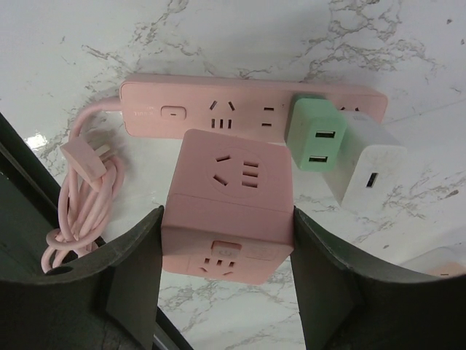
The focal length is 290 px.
Tell me how wide the small pink adapter is. Roughly is fine. Reply in plain English.
=> Best guess: 6 cm.
Check which of the white plug near <362, 176> and the small pink adapter is farther from the camera. Reply in plain English.
=> The white plug is deeper.
Between the green plug near <316, 123> and the pink power strip near <162, 106>, what's closest to the camera? Reply in plain English.
=> The green plug is closest.
